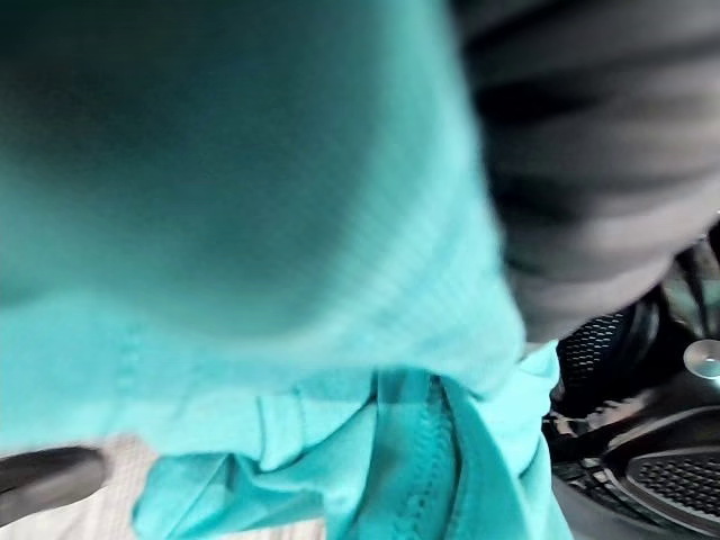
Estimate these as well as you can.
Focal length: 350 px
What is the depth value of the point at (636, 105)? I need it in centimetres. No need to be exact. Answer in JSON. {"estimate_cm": 7}
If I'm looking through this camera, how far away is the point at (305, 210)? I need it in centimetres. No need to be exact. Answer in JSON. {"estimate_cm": 9}
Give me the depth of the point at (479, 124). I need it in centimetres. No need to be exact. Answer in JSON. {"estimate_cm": 9}
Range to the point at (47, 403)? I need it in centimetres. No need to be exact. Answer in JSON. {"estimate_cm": 6}
